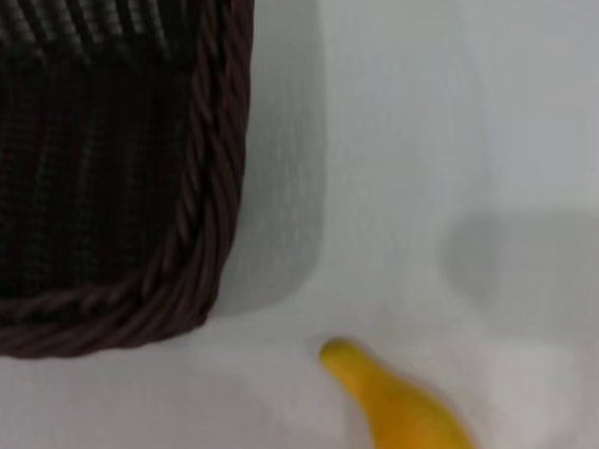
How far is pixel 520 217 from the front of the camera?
0.280 meters

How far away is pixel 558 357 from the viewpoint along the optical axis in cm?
25.7

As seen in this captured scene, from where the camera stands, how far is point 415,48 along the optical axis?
32.1 cm

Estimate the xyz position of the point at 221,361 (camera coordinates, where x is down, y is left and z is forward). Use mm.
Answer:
(59, 33, 273)

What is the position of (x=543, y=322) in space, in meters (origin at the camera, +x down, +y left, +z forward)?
(0.040, -0.100, 0.262)

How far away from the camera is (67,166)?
0.295 meters

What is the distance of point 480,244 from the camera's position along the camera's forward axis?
0.908 feet

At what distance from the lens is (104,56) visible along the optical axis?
0.314 metres

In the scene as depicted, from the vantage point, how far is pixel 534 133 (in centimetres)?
29.5

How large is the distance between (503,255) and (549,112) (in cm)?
7.5

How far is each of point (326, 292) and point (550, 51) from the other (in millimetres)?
164

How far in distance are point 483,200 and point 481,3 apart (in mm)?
112

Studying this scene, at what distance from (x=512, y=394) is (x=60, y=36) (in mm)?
261

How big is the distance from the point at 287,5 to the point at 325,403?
8.00 inches

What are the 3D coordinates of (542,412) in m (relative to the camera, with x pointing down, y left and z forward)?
(0.074, -0.095, 0.250)

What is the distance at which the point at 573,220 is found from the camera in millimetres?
278

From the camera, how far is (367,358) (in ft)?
0.861

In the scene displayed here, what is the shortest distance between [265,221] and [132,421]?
0.102 meters
